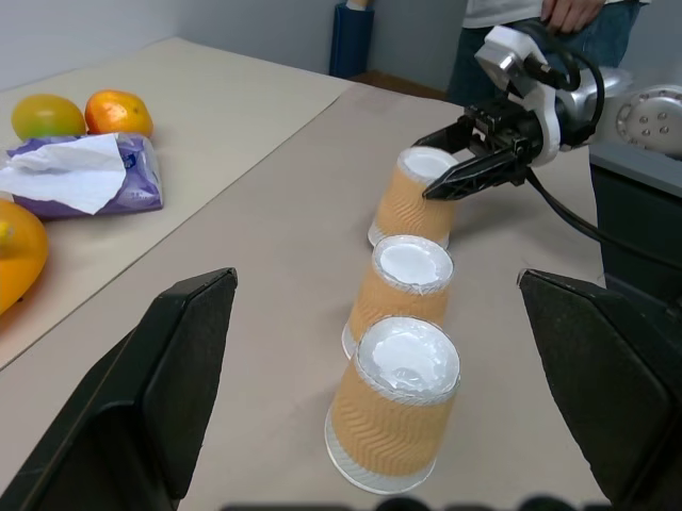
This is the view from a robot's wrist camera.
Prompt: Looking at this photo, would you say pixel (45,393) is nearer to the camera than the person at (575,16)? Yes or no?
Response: yes

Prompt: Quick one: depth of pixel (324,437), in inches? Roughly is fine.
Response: 10 inches, roughly.

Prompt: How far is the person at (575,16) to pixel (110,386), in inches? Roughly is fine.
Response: approx 35 inches

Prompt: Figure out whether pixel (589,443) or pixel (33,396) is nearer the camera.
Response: That's pixel (589,443).

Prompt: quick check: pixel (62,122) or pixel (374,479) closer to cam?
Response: Pixel (374,479) is closer to the camera.

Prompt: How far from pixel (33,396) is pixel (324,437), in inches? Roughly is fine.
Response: Around 7 inches, point to point.

